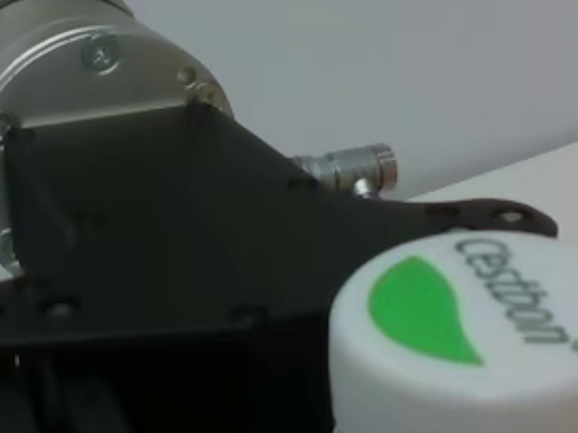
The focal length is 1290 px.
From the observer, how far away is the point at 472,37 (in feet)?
2.535

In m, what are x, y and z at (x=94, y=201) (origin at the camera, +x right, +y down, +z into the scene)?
(-0.034, -0.003, 0.222)

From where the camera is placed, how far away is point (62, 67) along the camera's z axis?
26.5 cm

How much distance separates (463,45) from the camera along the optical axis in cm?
77.3

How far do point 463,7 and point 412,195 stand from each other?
0.116 metres

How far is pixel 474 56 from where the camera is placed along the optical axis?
2.550 ft

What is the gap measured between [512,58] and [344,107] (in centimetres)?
10.4

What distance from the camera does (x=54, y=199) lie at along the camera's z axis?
0.224 meters

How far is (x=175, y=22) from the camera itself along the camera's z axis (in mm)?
733

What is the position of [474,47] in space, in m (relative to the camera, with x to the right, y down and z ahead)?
(0.108, -0.099, 0.775)

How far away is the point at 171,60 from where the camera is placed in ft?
0.901

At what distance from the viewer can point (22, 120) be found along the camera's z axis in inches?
10.44

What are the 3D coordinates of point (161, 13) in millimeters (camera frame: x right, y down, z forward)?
(-73, -116, 730)

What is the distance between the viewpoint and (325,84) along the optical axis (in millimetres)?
764
